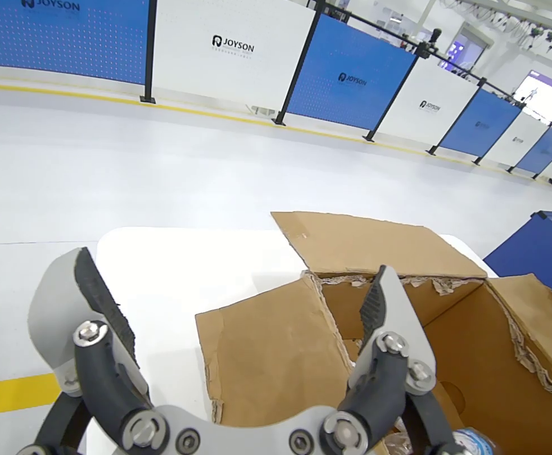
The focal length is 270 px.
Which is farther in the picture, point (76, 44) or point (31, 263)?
point (76, 44)

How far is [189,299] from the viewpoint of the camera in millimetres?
367

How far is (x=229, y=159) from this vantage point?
2.181 m

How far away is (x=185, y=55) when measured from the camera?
2447 millimetres

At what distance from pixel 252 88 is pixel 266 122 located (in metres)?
0.388

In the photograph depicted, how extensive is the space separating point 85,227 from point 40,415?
816 mm

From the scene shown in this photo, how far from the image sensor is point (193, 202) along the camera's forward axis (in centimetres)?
161.3

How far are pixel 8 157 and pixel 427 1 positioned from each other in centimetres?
730.9

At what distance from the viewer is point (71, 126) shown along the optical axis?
5.777ft

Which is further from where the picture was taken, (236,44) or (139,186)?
(236,44)

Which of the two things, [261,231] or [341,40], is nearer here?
[261,231]

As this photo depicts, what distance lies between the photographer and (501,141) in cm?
541.4

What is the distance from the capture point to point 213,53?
2.541 meters

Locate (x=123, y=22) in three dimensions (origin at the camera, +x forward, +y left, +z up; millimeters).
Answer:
(2092, 1204, 1651)

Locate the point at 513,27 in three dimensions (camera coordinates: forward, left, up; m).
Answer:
(5.753, -4.788, 4.046)

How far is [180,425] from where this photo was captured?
6.7 centimetres

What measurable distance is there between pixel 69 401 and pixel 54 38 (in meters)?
2.914
